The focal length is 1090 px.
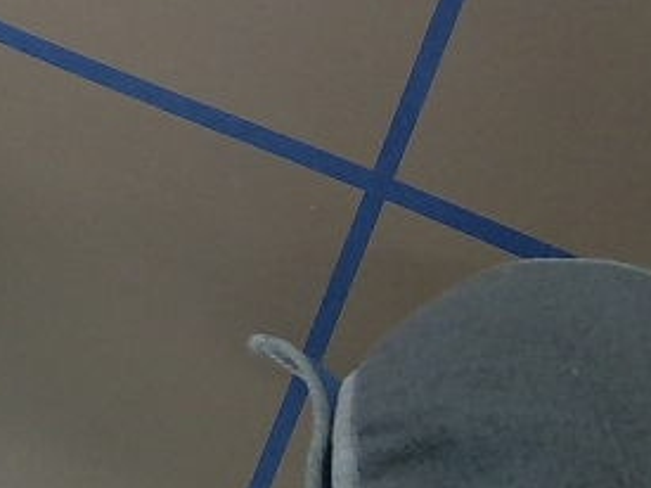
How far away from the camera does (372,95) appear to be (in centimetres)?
48.8

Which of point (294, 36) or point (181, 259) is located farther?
point (181, 259)

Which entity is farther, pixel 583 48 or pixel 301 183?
pixel 301 183

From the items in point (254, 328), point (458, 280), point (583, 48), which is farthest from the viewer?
point (254, 328)

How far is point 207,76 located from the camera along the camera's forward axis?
509 millimetres

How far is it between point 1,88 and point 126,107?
7.1 centimetres

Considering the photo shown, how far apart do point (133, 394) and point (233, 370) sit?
2.29 inches

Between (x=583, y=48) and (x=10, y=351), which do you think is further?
(x=10, y=351)

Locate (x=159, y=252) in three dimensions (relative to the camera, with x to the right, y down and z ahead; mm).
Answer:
(-81, 4, 533)

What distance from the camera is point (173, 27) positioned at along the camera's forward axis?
1.669 ft

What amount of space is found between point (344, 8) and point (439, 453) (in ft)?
1.008

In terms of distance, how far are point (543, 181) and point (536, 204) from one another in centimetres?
1.0

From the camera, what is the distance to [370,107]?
48.9cm

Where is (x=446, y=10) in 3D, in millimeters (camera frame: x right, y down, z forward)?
(50, -98, 472)

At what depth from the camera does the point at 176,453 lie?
0.551 meters

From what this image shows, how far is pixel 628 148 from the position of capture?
0.462 meters

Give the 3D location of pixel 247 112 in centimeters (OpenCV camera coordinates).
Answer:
(-3.6, -6.1, 50.6)

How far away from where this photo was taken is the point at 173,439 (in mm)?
550

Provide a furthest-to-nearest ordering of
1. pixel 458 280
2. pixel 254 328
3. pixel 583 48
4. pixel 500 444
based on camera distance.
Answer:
pixel 254 328 → pixel 458 280 → pixel 583 48 → pixel 500 444

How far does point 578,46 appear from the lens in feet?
1.508

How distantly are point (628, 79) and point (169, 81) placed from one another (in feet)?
0.667

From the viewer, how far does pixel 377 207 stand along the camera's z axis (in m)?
0.496

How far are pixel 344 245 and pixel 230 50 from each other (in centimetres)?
10.3
